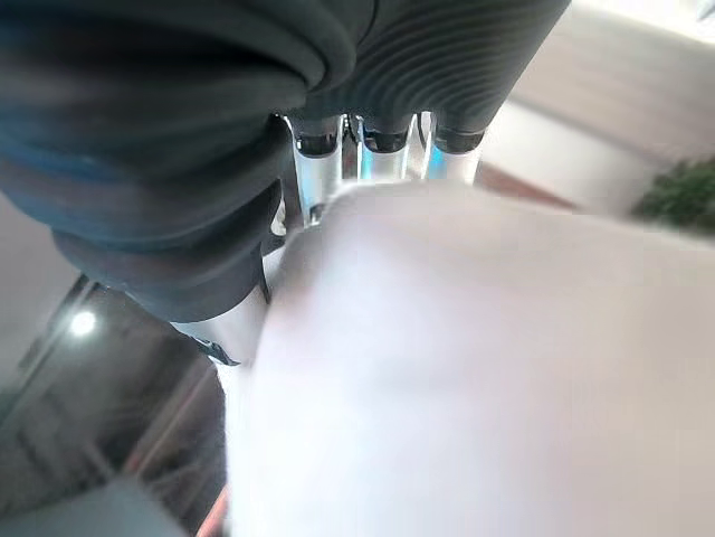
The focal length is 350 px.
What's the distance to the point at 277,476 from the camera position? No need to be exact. 3 in
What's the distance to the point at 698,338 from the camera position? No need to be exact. 4 in
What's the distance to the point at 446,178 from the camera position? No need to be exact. 5 in
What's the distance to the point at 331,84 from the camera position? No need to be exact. 3 in
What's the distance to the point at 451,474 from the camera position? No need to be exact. 3 in
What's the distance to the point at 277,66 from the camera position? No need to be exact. 2 in
